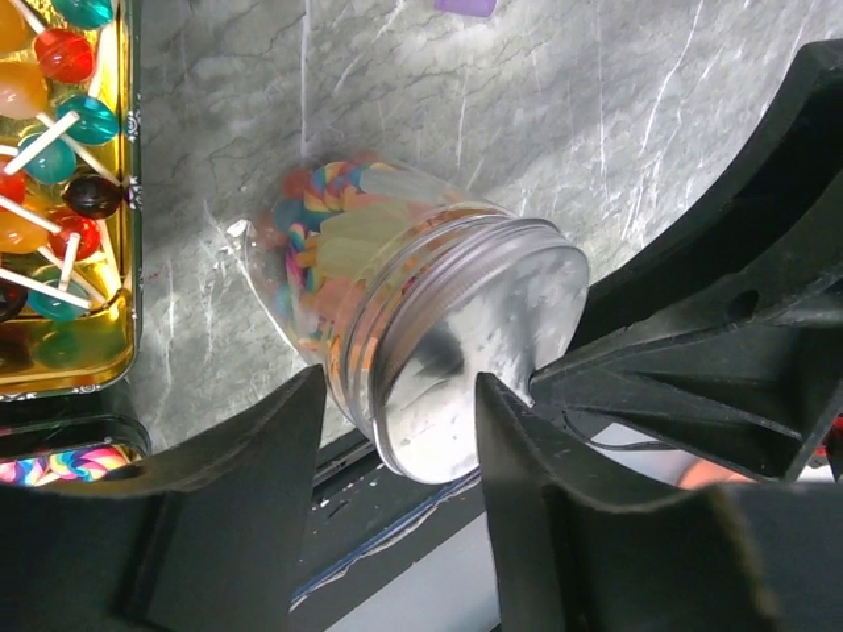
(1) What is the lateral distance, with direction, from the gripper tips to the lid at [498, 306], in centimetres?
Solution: Best guess: 2.7 centimetres right.
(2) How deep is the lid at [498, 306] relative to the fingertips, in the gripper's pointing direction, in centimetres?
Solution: 1.1 centimetres ahead.
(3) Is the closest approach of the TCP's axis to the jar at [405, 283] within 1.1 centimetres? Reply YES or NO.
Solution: NO
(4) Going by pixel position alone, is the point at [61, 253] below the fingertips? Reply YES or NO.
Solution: NO.
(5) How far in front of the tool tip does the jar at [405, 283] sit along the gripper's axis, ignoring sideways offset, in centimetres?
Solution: Approx. 1.2 centimetres.
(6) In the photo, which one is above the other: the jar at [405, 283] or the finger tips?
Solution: In the photo, the jar at [405, 283] is above the finger tips.
